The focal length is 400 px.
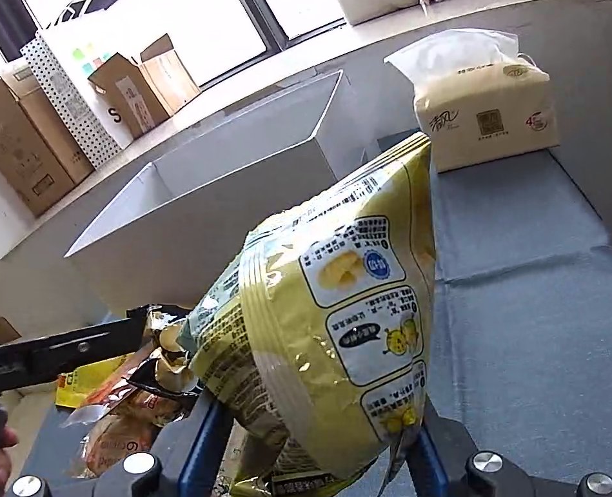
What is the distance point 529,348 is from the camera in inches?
7.50

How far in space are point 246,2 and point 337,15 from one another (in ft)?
0.782

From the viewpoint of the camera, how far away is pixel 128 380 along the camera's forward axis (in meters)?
0.235

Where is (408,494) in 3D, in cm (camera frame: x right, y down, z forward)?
(5.0, 11.8, 16.0)

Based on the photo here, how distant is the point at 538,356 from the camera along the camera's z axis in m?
0.184

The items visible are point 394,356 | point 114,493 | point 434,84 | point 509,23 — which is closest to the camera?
point 114,493

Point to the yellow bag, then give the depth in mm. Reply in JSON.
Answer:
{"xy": [318, 329], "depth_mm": 83}

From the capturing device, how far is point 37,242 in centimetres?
73.5

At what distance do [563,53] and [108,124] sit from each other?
3.052ft

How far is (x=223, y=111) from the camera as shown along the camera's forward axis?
52.1 centimetres

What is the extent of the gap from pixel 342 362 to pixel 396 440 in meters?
0.024

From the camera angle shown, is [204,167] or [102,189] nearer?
[204,167]

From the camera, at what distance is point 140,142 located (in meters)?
0.758

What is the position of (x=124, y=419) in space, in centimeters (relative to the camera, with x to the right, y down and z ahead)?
(-14.3, 13.1, 26.6)

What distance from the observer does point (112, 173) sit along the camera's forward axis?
0.605 metres

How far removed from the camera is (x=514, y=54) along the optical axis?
1.004 ft

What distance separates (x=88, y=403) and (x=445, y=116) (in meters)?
0.382

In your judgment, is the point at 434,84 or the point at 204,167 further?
the point at 204,167

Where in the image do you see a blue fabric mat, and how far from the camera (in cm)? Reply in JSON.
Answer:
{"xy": [543, 355], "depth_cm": 18.2}
